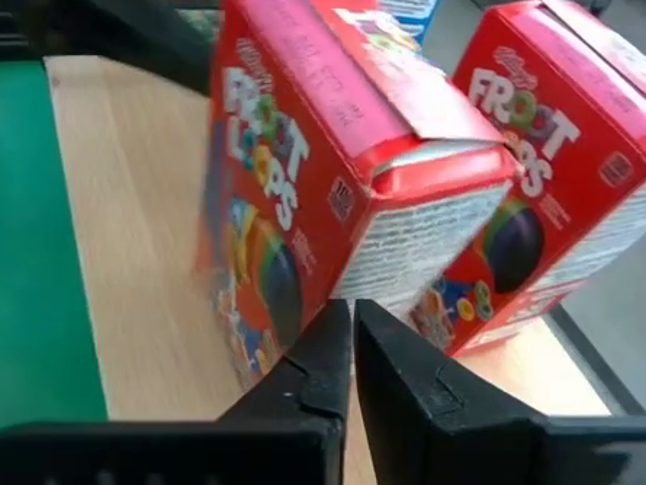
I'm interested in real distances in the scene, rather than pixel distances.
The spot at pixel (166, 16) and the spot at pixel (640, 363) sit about 1.80 m from each other.
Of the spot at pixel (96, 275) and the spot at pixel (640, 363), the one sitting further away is the spot at pixel (640, 363).
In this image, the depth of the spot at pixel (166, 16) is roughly 0.14 m.
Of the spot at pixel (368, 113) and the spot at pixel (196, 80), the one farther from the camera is the spot at pixel (196, 80).
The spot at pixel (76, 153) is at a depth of 0.23 m.
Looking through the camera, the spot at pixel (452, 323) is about 0.19 m away.
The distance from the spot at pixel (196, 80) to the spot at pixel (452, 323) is 0.13 m.
